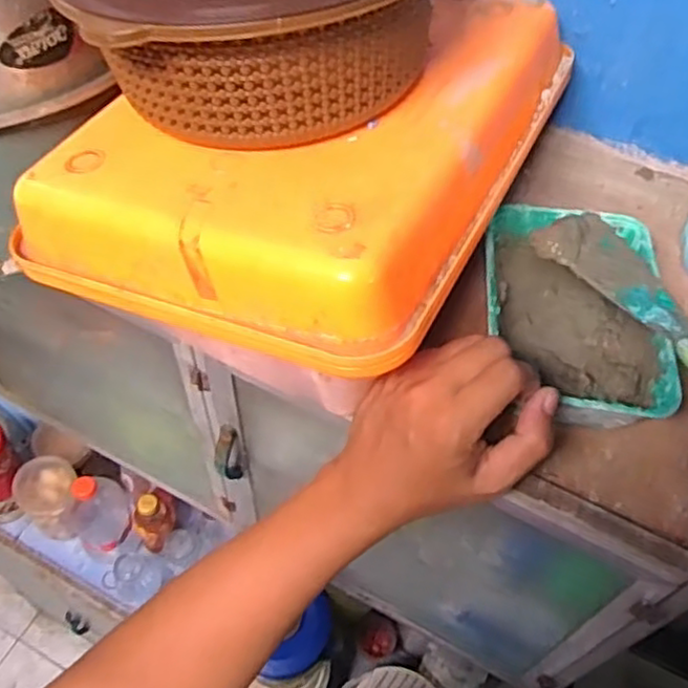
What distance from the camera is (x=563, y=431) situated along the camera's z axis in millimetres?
468

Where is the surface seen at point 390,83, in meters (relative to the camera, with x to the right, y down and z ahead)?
(0.026, -0.147, 0.410)

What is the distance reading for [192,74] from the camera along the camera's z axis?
37.7 cm

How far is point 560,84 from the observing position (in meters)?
0.522

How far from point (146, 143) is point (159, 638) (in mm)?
293

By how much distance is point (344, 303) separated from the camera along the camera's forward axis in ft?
1.159

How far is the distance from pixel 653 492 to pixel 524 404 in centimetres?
11.8

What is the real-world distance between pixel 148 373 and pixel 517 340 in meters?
0.312

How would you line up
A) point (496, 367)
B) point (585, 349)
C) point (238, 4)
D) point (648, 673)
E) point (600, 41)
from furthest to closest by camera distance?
point (648, 673), point (600, 41), point (585, 349), point (496, 367), point (238, 4)

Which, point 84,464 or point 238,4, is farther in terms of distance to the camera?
point 84,464

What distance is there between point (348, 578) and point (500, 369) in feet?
1.403

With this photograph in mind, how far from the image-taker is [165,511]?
3.629 feet

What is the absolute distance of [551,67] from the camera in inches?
20.55

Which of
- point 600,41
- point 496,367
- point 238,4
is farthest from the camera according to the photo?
point 600,41

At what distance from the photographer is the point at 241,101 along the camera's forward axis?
15.21 inches

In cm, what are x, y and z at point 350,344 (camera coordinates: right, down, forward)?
(0.3, 0.0, 36.0)

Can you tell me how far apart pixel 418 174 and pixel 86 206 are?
0.608 ft

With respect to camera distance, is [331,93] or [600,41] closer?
[331,93]

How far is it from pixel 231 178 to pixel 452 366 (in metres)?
0.160

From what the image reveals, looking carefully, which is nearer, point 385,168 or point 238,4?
point 238,4

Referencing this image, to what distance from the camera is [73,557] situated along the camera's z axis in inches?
45.84

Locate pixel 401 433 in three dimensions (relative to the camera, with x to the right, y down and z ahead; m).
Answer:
(0.031, 0.049, 0.398)

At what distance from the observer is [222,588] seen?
0.434m
